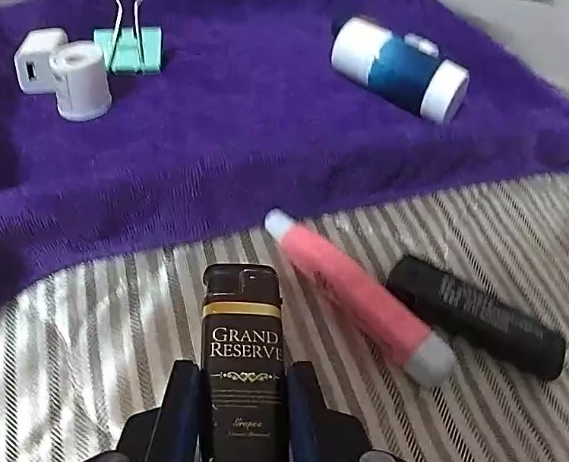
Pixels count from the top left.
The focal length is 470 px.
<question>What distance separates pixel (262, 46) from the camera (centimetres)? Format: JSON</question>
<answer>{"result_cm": 28.8}</answer>
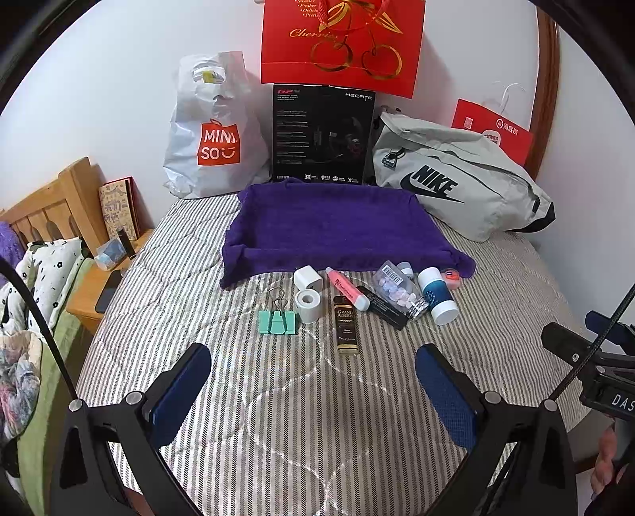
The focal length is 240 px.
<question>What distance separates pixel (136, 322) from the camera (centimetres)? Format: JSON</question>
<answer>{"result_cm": 26.2}</answer>
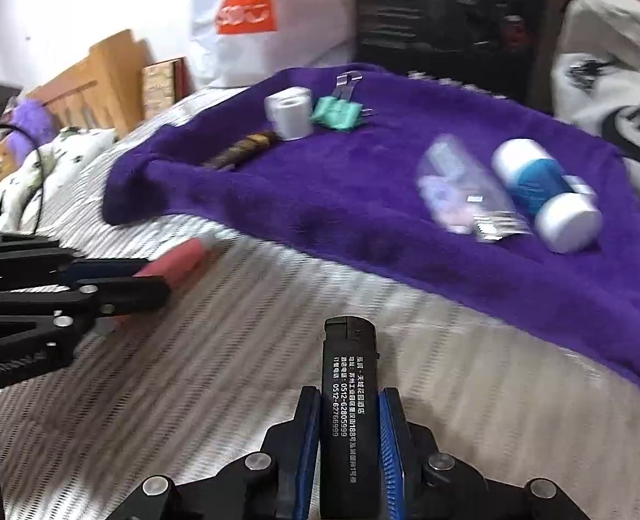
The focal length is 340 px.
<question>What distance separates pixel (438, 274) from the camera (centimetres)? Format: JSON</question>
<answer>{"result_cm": 14.1}</answer>
